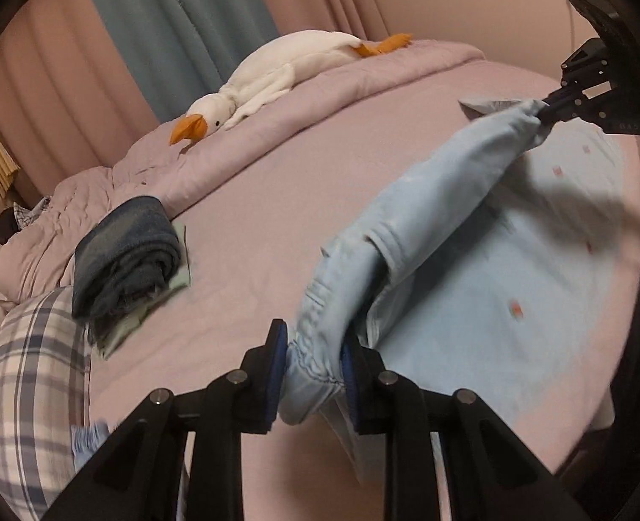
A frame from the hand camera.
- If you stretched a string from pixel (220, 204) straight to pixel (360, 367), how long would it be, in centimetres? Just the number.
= 41.7
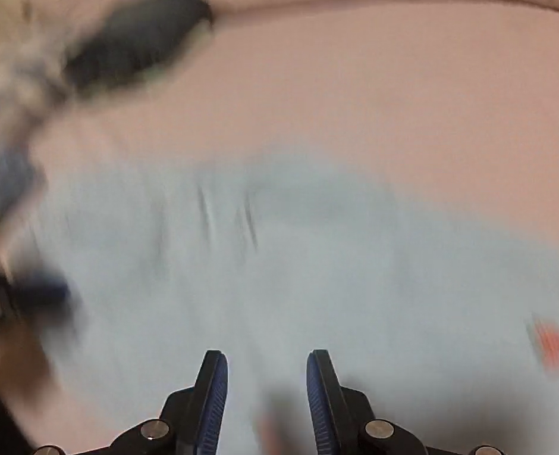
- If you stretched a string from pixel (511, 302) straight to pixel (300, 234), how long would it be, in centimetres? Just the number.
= 13.4
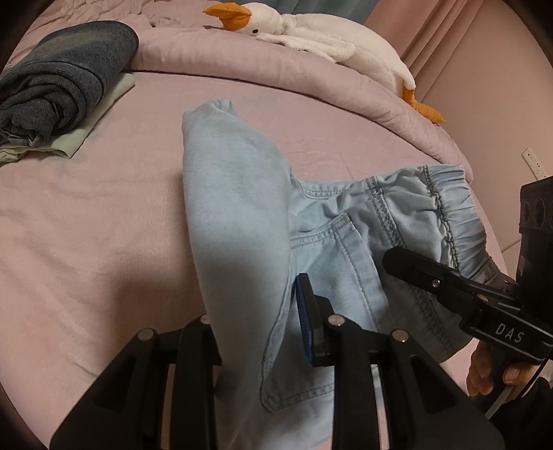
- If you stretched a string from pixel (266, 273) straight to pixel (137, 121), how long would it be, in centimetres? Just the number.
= 22.2
